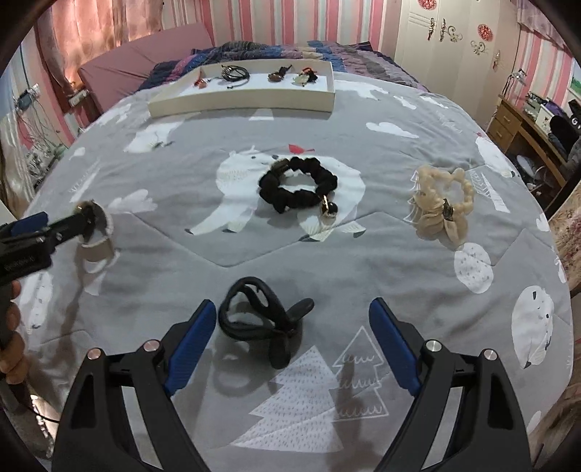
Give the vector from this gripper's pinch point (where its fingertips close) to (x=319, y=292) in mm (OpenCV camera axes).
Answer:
(18, 1, 22)

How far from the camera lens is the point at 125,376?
5.4 centimetres

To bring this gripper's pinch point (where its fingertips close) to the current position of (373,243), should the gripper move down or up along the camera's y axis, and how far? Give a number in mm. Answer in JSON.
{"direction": "up", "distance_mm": 33}

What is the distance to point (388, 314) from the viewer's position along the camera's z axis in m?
0.094

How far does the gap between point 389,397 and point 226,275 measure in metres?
0.143

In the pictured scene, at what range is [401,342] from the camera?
76 mm

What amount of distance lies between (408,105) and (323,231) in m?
0.360

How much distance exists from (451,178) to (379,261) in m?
0.132

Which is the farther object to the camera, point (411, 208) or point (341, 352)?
point (411, 208)

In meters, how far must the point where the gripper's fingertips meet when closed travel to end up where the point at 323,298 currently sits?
0.029

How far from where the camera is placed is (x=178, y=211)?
7.44 inches

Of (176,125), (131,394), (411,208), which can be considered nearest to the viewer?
(131,394)

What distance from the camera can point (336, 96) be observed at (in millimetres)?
333

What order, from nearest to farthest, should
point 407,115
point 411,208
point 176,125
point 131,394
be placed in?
point 131,394 < point 411,208 < point 176,125 < point 407,115

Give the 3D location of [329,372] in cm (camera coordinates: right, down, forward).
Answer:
(2.4, 8.4, 12.0)

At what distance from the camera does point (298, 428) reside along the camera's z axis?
0.324 feet

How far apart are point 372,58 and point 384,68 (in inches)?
17.18

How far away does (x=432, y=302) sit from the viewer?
14.2 cm

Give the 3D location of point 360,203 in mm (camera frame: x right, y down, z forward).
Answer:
(63, -32, 195)

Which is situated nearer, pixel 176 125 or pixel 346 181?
pixel 346 181

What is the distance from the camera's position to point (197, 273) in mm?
157

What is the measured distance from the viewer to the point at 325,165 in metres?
0.222

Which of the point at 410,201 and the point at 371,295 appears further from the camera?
the point at 410,201

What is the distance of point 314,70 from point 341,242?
0.452 m

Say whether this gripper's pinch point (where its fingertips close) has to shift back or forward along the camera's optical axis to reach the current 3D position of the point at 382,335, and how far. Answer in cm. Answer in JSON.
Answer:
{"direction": "back", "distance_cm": 3.4}

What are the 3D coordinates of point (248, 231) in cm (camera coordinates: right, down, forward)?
(-3.4, -0.6, 17.8)

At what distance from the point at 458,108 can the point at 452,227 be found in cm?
49.0
